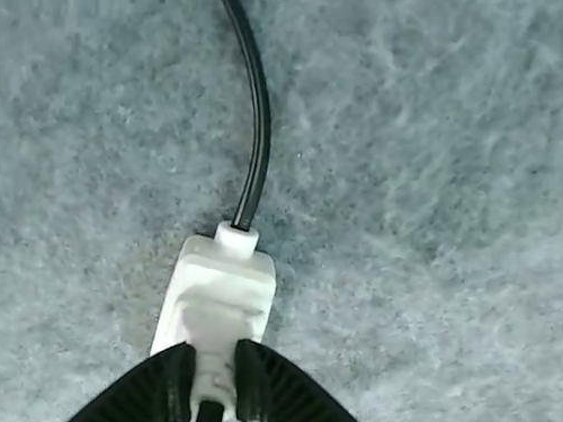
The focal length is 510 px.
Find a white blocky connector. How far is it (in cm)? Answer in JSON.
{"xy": [221, 288], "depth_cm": 13.6}
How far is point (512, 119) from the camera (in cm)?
12.2
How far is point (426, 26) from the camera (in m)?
0.112
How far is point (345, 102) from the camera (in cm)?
12.1
